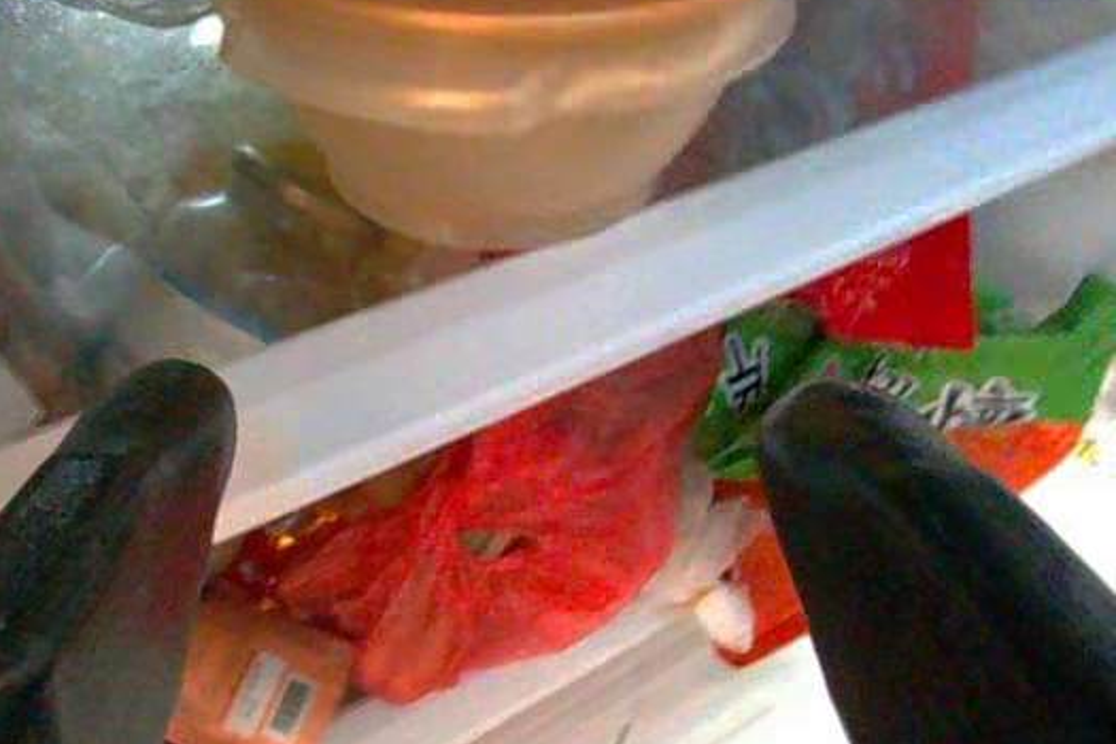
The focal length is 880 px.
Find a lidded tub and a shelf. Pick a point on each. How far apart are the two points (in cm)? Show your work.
Lidded tub: at (511, 37), depth ≈ 14.3 cm
Shelf: at (672, 281), depth ≈ 19.5 cm
Offset across the image ≈ 5.3 cm
Depth offset = 19.5 − 14.3 = 5.2 cm
Total distance = √(offset across the image² + depth offset²) = √(5.3² + 5.2²) = 7.4 cm
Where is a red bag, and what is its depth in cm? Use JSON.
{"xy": [479, 528], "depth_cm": 31.2}
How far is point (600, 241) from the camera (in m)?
0.196
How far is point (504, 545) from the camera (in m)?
0.312
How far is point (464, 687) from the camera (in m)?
0.345
